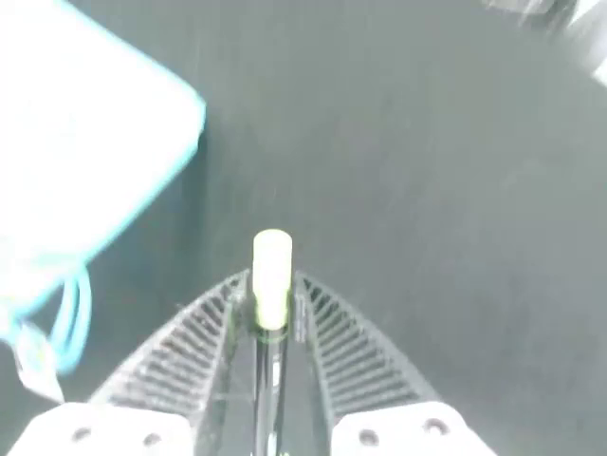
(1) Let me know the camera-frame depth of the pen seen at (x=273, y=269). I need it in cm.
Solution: 12.0 cm
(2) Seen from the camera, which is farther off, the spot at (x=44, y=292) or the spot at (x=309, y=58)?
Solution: the spot at (x=309, y=58)
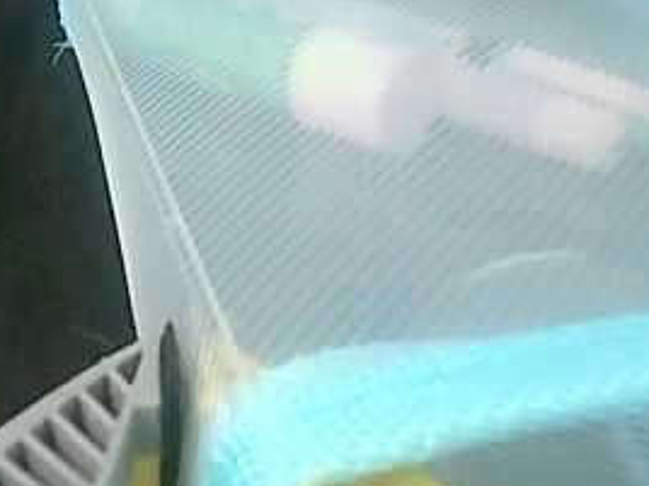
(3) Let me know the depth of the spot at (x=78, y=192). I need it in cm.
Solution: 28.9 cm
